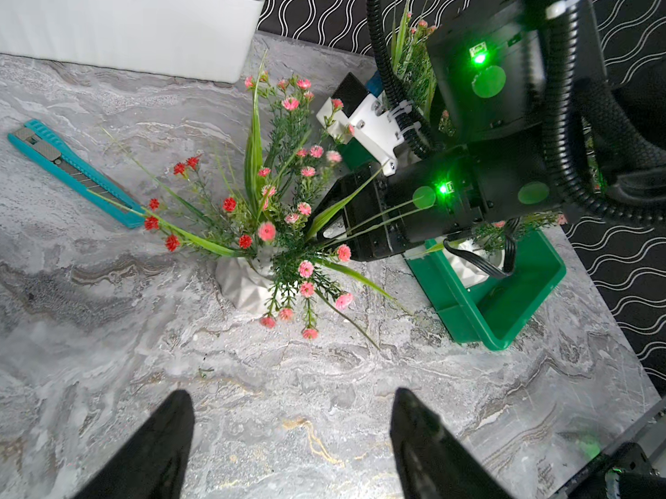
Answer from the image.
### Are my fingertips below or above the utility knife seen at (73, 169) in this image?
below

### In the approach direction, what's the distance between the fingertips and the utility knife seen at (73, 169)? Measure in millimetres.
~239 mm

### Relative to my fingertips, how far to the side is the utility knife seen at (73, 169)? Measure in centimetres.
left: 22.1 cm

